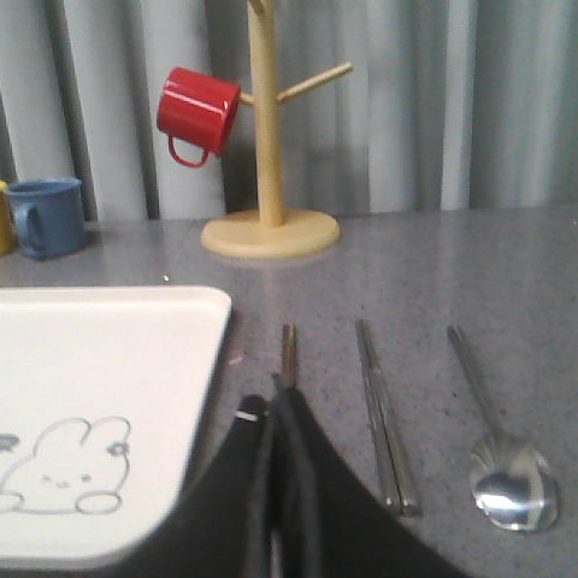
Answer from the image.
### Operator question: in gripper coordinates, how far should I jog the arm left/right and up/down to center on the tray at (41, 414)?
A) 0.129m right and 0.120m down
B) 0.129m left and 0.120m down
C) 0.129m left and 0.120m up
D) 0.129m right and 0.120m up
B

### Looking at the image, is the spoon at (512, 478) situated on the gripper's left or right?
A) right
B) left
A

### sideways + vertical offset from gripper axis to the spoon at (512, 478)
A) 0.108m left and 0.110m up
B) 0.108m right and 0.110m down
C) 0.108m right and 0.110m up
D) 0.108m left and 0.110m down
B

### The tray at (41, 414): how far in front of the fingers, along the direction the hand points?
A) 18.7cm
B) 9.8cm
A

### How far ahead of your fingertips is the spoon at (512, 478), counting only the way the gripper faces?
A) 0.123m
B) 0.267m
A

